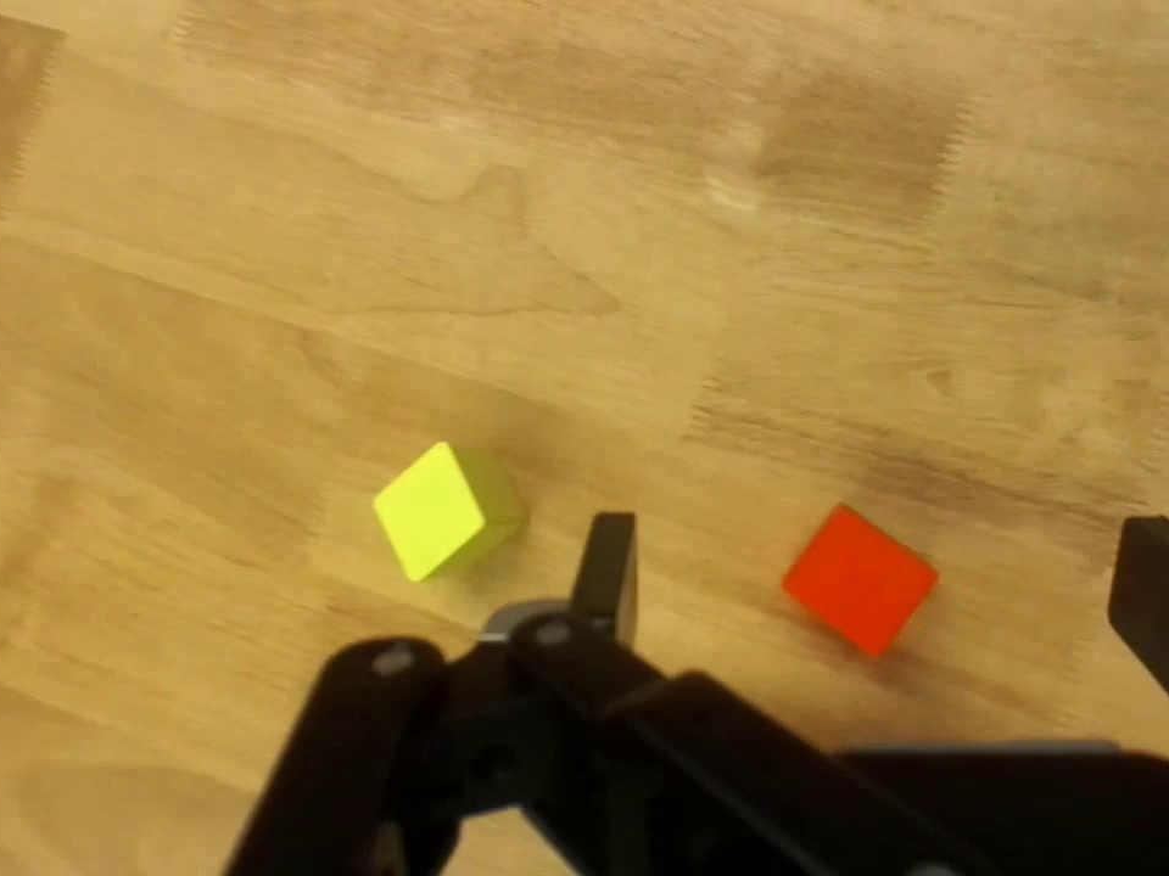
Query: If you measured straight from the yellow cube at column 451, row 512 to the red block at column 862, row 579 with a ruler, what would you get?
Result: Approx. 0.117 m
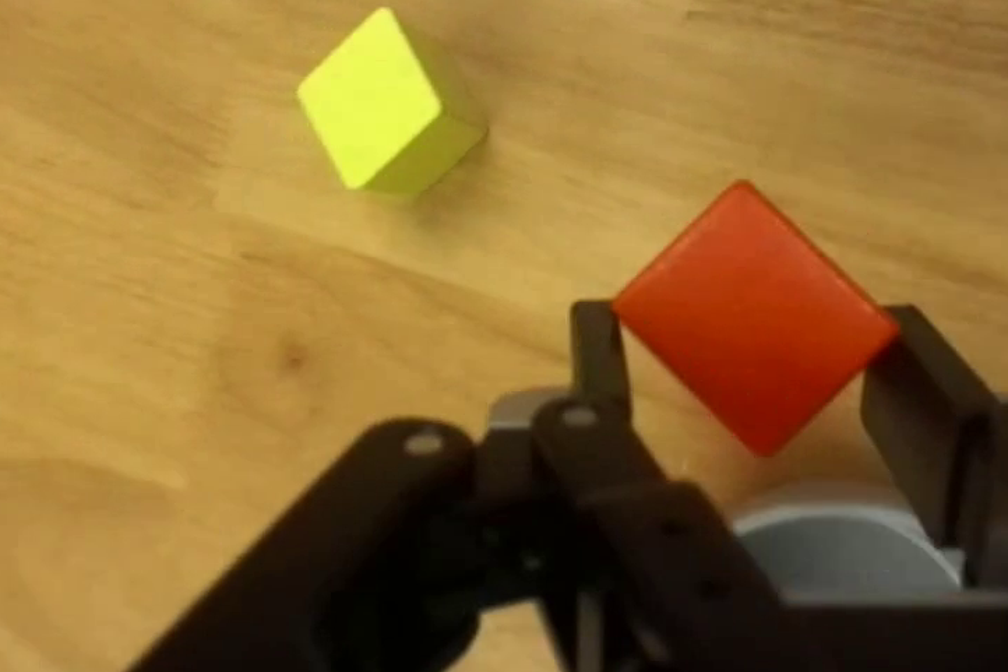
Query: If you measured straight from the yellow cube at column 395, row 118 to the red block at column 743, row 306 with a ruler, what would you get?
Result: Approx. 0.104 m
